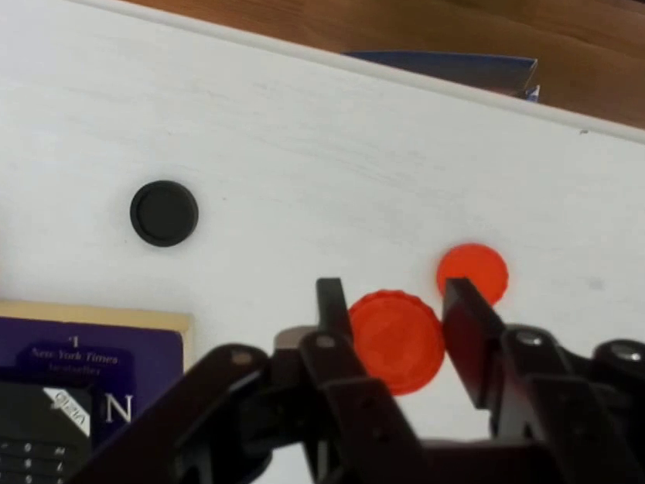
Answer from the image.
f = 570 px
Q1. Treated as a south-up map, would the orange circle near (396,325) lie to the south of the black disc near (162,207)?
A1. No.

Q2. Which way, right or left in the camera's view, would the black disc near (162,207) move if kicked on the side turned toward the orange circle near (396,325)?
A2. Left.

Q3. Sweeping upward from the bottom border of the picture, would the black disc near (162,207) be reached after the orange circle near (396,325)?
A3. Yes.

Q4. Tapping the orange circle near (396,325) on its left side as the camera sees it: will that move the orange circle near (396,325) away from the black disc near (162,207)?
A4. Yes.

